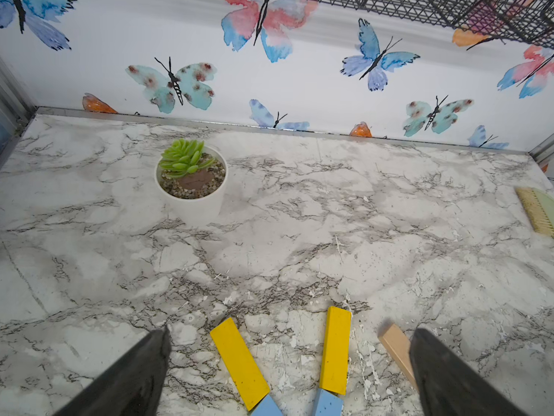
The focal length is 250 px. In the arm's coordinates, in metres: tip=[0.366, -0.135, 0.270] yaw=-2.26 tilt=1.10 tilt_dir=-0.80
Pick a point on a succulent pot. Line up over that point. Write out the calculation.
Succulent pot: pixel (192, 180)
Where the gripper would land: (241, 371)
Gap right in the image ≈ -0.086 m
Gap up in the image ≈ 0.191 m
Image right, in the arm's axes = (cos(yaw), sin(yaw)) = (cos(-2.26), sin(-2.26)) = (-0.636, -0.772)
Image up, in the arm's axes = (-sin(yaw), cos(yaw)) = (0.772, -0.636)
Move = gap right * image right + gap up * image up = -0.086 * (-0.636, -0.772) + 0.191 * (0.772, -0.636) = (0.202, -0.055) m
Target = tip + move = (0.366, -0.135) + (0.202, -0.055) = (0.568, -0.190) m
Distance to move = sqrt(0.202^2 + (-0.055)^2) = 0.209 m
Lined up before the move (within 0.02 m)? 0.209 >= 0.02, so no
